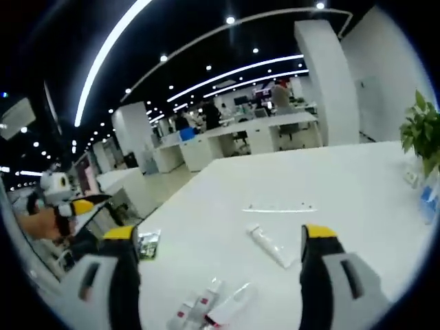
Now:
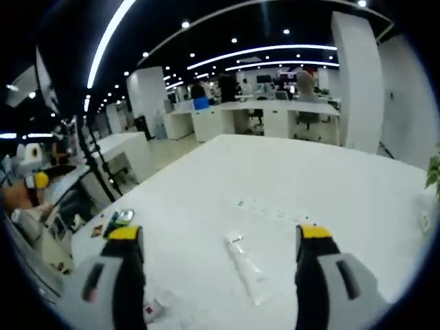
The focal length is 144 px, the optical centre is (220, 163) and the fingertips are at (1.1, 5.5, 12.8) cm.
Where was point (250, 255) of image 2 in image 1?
[269, 235]
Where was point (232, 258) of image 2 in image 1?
[256, 242]
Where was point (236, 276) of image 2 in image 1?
[264, 252]
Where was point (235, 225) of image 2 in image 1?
[251, 220]
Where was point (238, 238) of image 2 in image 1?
[257, 226]
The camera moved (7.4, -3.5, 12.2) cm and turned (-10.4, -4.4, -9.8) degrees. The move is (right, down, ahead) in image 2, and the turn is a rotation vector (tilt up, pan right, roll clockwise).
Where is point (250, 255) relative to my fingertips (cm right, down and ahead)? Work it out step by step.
In image 1: (269, 235)
Lens distortion: large, but it mostly cancels out here
With the camera's turn undone = (269, 235) rotated by (10.4, 4.4, 9.8) degrees = (267, 214)
Parallax in y = 214 - 255 = -41 px
Pixels from centre = 214 - 163 = 51 px
Depth = (focal length * move down - pixels from centre * move ahead) / parallax = (144 * (-3.5) - 51 * 12.2) / (-41) = (-504 - 622.2) / (-41) = -1126.2 / (-41) = 27.5 cm
Right of the camera ~ 6.9 cm
Down from the camera ~ 20.8 cm
From the fingertips = (right, down, depth) - fingertips = (6.9, 20.8, 27.5) - (1.1, 5.5, 12.8) = (5.8, 15.3, 14.7) cm
Would closing now pinch that exact spot? no
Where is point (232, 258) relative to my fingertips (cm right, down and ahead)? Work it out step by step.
In image 1: (256, 242)
Lens distortion: too large to triangulate
Depth ~ 26.7 cm
Right of the camera ~ 2.7 cm
Down from the camera ~ 21.0 cm
From the fingertips = (right, down, depth) - fingertips = (2.7, 21.0, 26.7) - (1.1, 5.5, 12.8) = (1.6, 15.5, 13.9) cm
Would closing now pinch that exact spot? no
